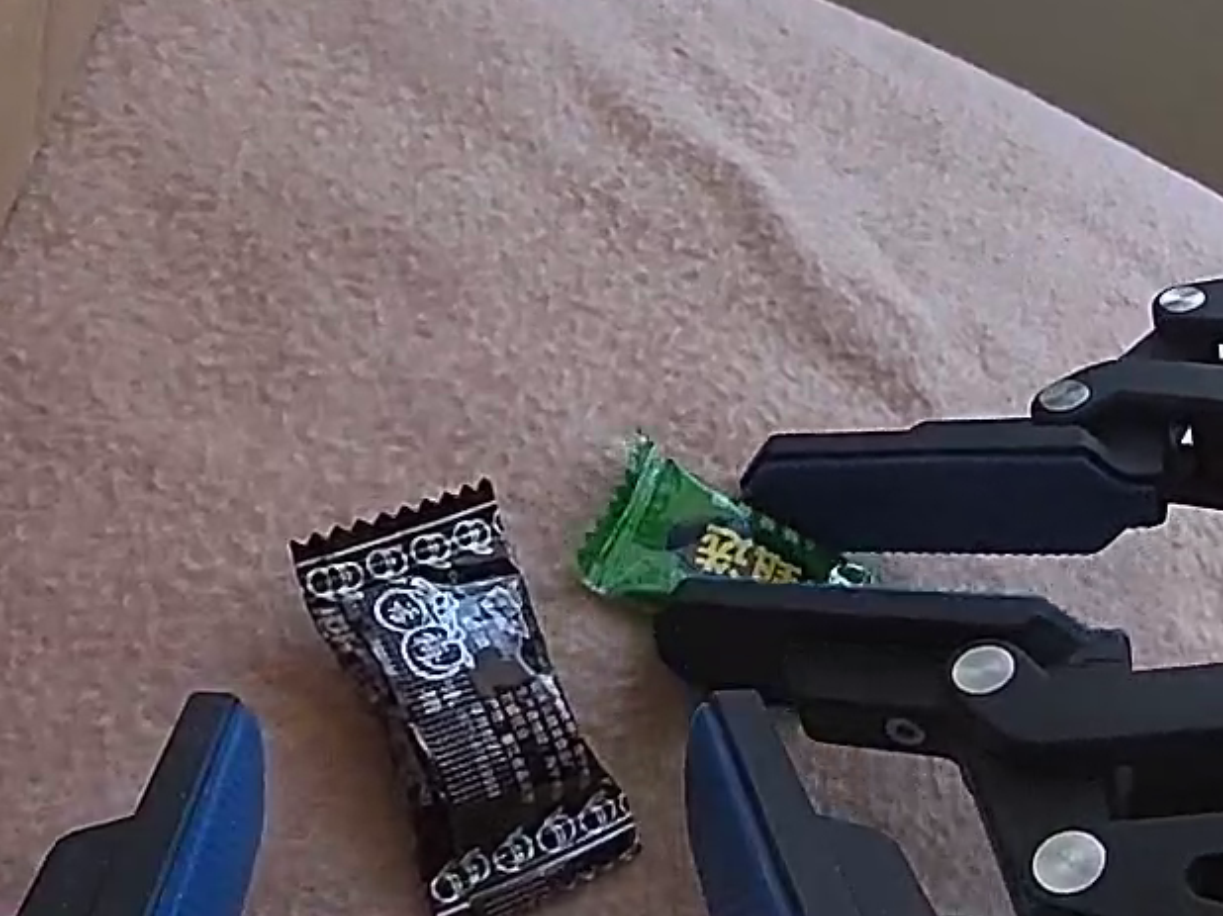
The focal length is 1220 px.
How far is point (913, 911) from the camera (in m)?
0.083
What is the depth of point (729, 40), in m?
0.238
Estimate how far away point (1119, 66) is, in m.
0.656
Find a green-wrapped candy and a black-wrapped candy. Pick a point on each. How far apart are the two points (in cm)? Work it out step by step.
Green-wrapped candy: pixel (669, 533), depth ≈ 16.8 cm
Black-wrapped candy: pixel (481, 721), depth ≈ 14.1 cm
Gap across the image ≈ 3.3 cm
Depth gap = 16.8 − 14.1 = 2.7 cm
Straight-line distance = √(gap across the image² + depth gap²) = √(3.3² + 2.7²) = 4.3 cm
